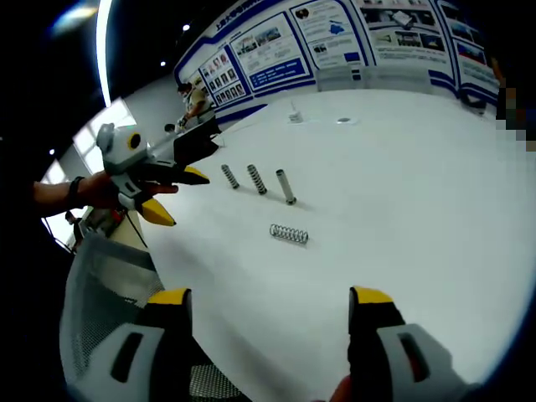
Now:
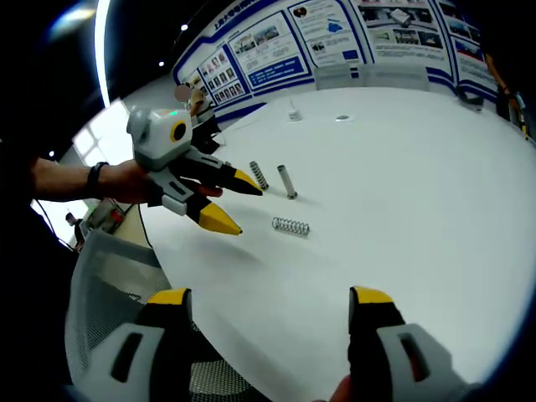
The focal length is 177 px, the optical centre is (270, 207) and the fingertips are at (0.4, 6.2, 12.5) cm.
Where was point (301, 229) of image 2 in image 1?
[300, 237]
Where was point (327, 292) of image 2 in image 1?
[325, 296]
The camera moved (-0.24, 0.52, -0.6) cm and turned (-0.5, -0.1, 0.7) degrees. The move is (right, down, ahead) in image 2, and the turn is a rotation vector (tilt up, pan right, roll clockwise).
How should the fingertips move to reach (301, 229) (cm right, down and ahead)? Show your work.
Same point in image 1: (300, 237)
Lens distortion: small
Corrected for the turn = (300, 237) rotated by (0.5, 0.1, -0.7) degrees = (301, 235)
Shift in y = 235 − 229 = 6 px, too small to triangulate
Depth by eye ≈ 21.7 cm
Right of the camera = (x − centre x) × depth / focal length = (301 − 270) × 21.7 / 177 = 3.8 cm
Down from the camera = (y − centre y) × depth / focal length = (229 − 207) × 21.7 / 177 = 2.7 cm
From the fingertips = (right, down, depth) − fingertips = (3.8, 2.7, 21.7) − (0.4, 6.2, 12.5) = (3.4, -3.5, 9.2) cm
Between the fingers? no
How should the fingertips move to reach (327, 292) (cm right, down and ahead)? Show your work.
Same point in image 1: (325, 296)
Lens distortion: too large to triangulate
Depth by eye ≈ 15.7 cm
Right of the camera ≈ 5.7 cm
Down from the camera ≈ 8.6 cm
From the fingertips = (right, down, depth) − fingertips = (5.7, 8.6, 15.7) − (0.4, 6.2, 12.5) = (5.3, 2.4, 3.2) cm
Between the fingers? no
